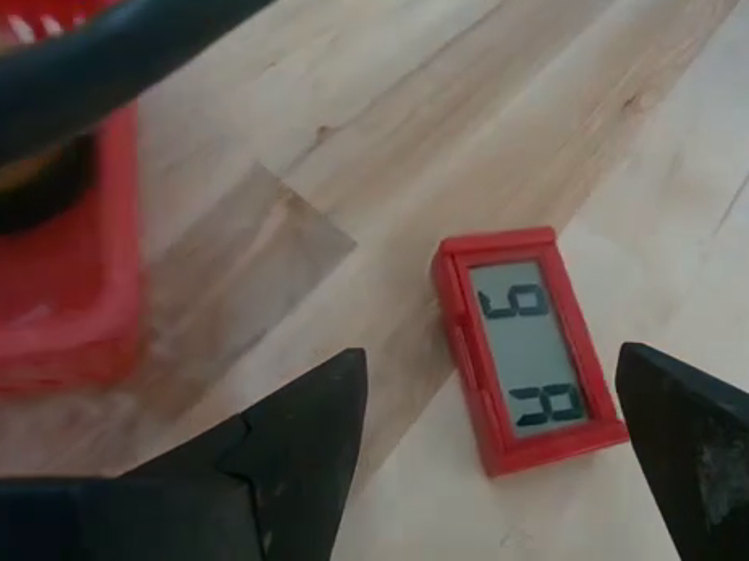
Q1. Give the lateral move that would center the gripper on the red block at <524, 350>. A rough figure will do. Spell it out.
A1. Right by one centimetre.

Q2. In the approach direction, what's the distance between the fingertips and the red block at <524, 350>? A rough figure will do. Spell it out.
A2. Three centimetres.

